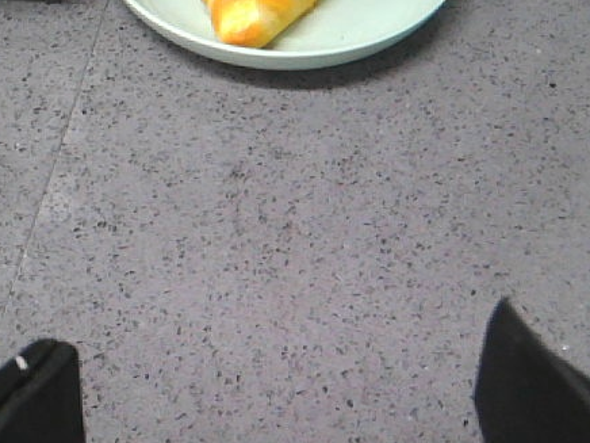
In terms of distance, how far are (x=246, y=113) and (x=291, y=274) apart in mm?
91

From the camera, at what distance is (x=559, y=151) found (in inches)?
12.64

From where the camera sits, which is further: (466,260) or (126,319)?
(466,260)

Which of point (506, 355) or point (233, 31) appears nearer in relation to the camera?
point (506, 355)

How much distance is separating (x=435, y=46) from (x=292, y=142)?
0.335 feet

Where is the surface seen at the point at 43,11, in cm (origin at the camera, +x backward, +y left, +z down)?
(-35.2, 13.6, -11.3)

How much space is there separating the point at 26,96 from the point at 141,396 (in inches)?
6.44

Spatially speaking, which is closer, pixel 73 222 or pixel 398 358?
pixel 398 358

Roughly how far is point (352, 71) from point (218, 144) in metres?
0.084

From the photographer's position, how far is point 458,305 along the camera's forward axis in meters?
0.273

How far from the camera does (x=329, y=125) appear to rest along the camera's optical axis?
322mm

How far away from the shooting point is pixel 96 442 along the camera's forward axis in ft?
0.772

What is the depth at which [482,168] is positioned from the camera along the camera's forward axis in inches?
12.29

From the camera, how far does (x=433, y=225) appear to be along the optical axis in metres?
0.294

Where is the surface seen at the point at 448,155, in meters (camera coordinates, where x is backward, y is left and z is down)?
(-0.315, -0.072, -0.031)

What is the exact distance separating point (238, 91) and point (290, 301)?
11.8 cm

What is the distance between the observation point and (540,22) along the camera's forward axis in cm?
37.0

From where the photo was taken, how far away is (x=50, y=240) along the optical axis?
0.910 ft

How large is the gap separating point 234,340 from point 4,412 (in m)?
0.173

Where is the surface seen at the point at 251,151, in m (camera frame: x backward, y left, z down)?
(-0.310, 0.021, -0.033)

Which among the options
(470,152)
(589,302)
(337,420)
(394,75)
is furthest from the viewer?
(394,75)

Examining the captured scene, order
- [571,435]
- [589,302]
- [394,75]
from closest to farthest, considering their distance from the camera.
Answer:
[571,435], [589,302], [394,75]

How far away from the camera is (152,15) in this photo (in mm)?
315
